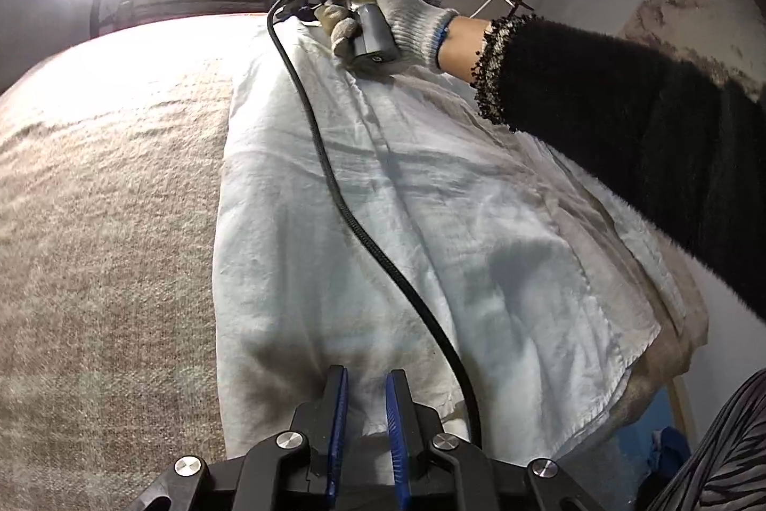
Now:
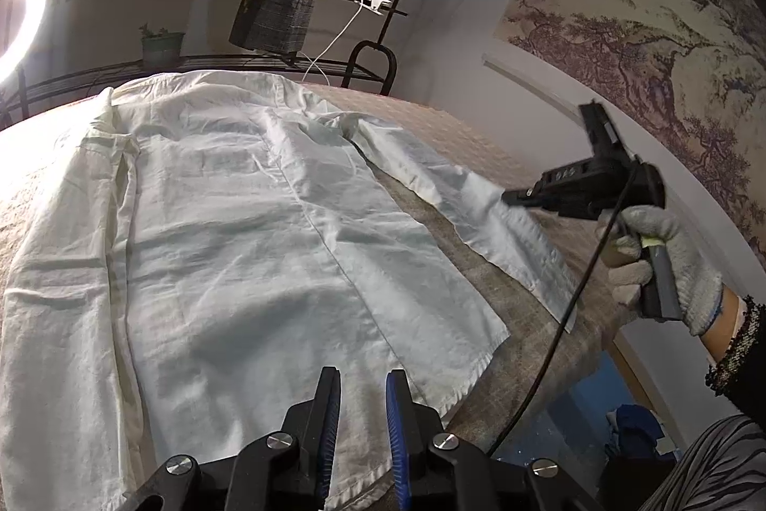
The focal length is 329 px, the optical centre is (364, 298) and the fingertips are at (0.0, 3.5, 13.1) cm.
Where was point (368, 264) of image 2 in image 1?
[580, 233]
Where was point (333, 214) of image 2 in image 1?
[548, 184]
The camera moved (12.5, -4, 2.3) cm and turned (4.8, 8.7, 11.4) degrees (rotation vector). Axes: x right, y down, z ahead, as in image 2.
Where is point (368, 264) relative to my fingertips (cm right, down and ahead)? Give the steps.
Same point in image 1: (580, 233)
Lens distortion: too large to triangulate
Depth by eye ≈ 22.7 cm
Right of the camera = (x - centre x) × depth / focal length = (368 - 364) × 22.7 / 329 = 0.3 cm
Down from the camera = (y - centre y) × depth / focal length = (264 - 298) × 22.7 / 329 = -2.3 cm
From the fingertips = (right, down, depth) - fingertips = (0.3, -2.3, 22.7) - (0.0, 3.5, 13.1) = (0.3, -5.8, 9.6) cm
Would the fingertips close on that exact spot? no
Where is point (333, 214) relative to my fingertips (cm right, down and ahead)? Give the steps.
Same point in image 1: (548, 184)
Lens distortion: too large to triangulate
Depth by eye ≈ 25.2 cm
Right of the camera ≈ -2.5 cm
Down from the camera ≈ -6.6 cm
From the fingertips = (right, down, depth) - fingertips = (-2.5, -6.6, 25.2) - (0.0, 3.5, 13.1) = (-2.5, -10.1, 12.1) cm
Would the fingertips close on that exact spot? no
